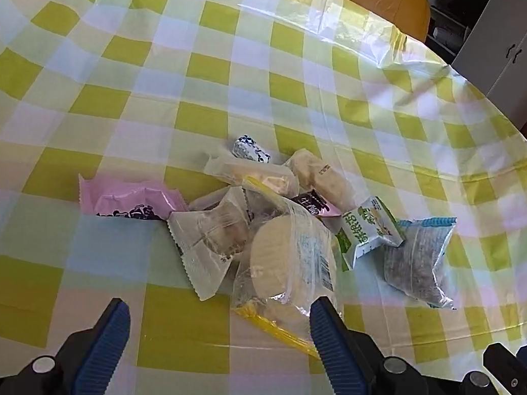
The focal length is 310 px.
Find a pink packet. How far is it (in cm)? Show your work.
Location: (128, 205)
Endpoints: (131, 216), (133, 181)
Span in pixels = √((133 - 131)² + (216 - 181)²) = 35 px
Actual span ≈ 2.4 cm
Depth = focal length · actual span / span in pixels = 310 · 2.4 / 35 = 21.3 cm
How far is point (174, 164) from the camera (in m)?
0.269
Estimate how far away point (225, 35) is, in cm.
39.8
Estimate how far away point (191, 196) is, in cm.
25.0
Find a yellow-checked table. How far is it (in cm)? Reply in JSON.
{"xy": [17, 100], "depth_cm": 25.1}
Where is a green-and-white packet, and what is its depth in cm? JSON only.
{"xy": [368, 230], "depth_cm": 24.3}
